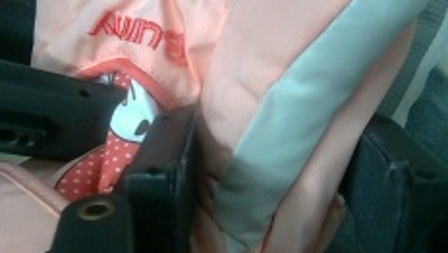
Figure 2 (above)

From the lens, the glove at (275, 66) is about 7 cm away.
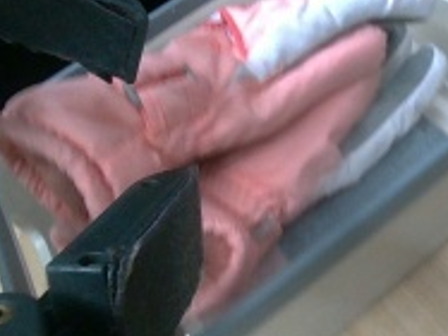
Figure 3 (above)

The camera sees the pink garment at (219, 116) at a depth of 21 cm.
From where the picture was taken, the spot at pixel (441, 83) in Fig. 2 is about 17 cm away.
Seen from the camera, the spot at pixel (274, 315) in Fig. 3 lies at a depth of 19 cm.
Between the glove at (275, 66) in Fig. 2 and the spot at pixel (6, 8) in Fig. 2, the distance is 8 cm.
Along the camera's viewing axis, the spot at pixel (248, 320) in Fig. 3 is 18 cm out.
